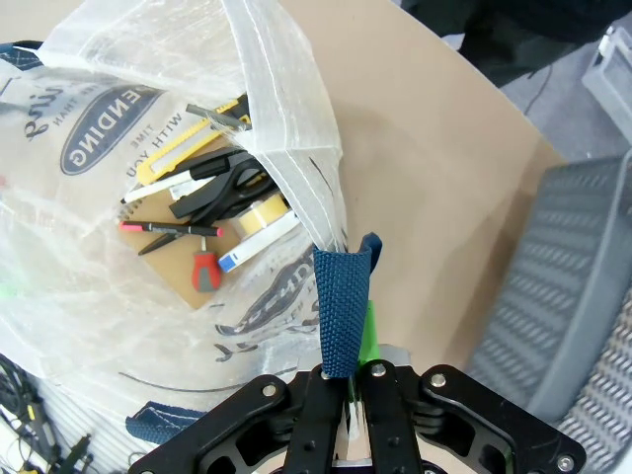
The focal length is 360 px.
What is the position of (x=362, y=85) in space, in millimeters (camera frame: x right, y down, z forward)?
(49, -170, 355)

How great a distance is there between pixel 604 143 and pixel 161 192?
1671mm

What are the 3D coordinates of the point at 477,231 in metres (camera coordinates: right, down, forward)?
(0.184, -0.015, 0.383)

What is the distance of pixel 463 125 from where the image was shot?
36.1 cm

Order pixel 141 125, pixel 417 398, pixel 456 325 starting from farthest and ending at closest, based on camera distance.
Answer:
pixel 456 325 → pixel 141 125 → pixel 417 398

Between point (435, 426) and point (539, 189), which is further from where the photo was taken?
point (539, 189)

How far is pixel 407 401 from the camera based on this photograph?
97mm

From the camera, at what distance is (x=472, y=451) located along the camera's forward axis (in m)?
0.084

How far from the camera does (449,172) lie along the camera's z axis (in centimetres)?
37.1

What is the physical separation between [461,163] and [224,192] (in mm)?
255

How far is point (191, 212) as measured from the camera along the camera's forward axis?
352 millimetres

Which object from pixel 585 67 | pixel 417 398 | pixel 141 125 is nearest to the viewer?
pixel 417 398

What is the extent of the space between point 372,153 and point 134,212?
0.887ft

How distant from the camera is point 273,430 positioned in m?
0.094

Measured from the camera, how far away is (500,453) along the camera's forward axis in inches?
2.87

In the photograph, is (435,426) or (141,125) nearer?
(435,426)

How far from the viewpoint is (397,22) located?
13.38 inches

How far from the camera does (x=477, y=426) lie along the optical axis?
8.0 cm

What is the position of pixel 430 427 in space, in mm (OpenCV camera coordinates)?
(35, 56, 97)

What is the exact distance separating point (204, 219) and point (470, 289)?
31.0cm

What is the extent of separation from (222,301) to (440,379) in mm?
325

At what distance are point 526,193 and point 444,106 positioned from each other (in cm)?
14.3

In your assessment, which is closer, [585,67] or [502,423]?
[502,423]
